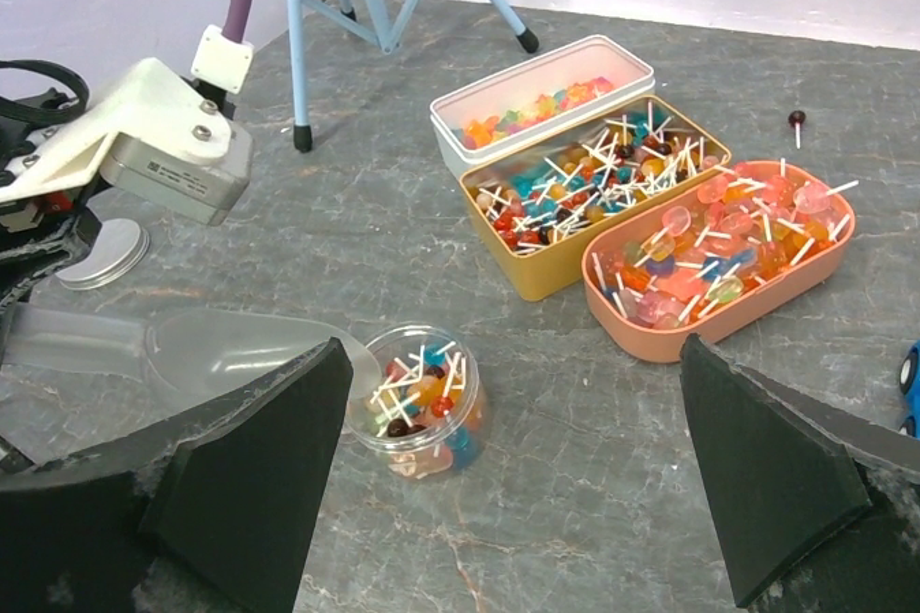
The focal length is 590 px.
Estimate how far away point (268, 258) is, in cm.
52.7
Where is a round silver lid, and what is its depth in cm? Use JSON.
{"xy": [122, 243], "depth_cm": 56.0}
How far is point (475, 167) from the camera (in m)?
0.482
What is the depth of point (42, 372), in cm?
48.2
